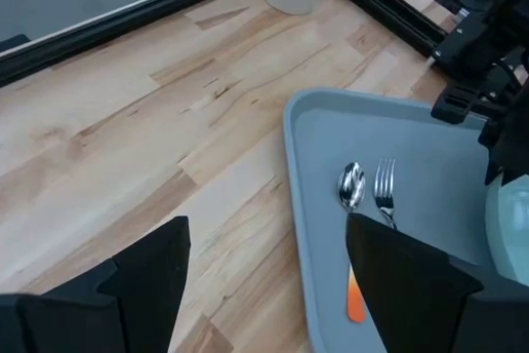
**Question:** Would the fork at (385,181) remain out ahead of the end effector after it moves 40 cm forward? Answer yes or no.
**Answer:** No.

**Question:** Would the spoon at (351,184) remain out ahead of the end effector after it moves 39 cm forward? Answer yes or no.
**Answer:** No.

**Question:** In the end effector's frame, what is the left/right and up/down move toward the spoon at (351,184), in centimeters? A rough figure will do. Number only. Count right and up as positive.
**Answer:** [+12, -9]

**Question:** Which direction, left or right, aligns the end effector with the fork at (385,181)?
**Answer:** right

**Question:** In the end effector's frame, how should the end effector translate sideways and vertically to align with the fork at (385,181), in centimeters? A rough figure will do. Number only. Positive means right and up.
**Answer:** [+18, -10]

